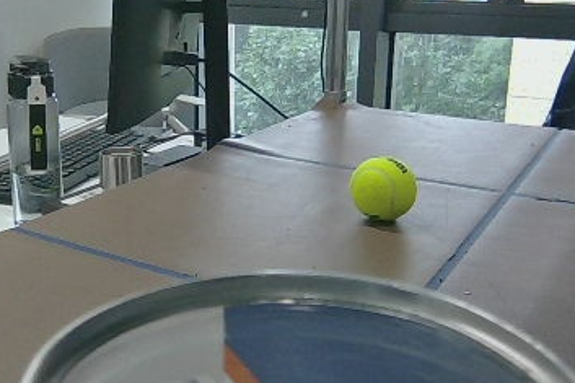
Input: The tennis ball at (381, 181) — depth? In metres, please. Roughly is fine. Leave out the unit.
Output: 0.76
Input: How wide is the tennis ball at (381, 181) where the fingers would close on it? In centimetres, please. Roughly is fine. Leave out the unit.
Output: 6
